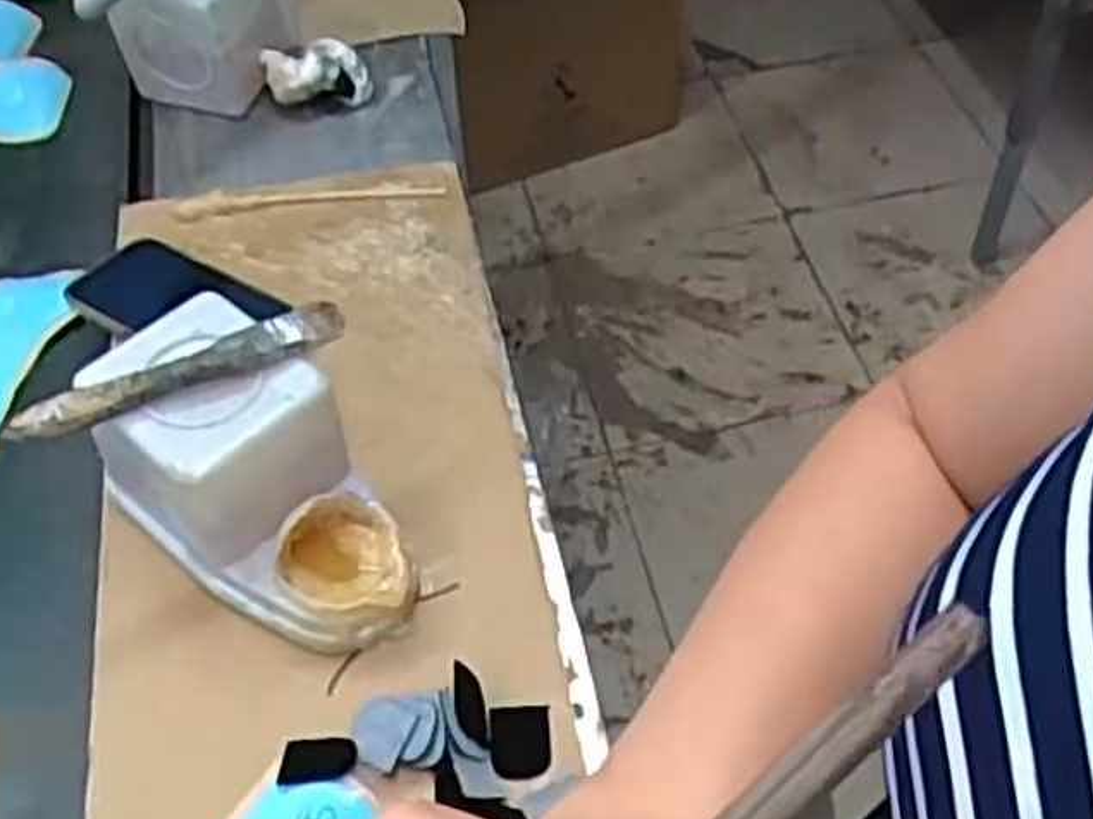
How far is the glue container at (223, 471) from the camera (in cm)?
65.1
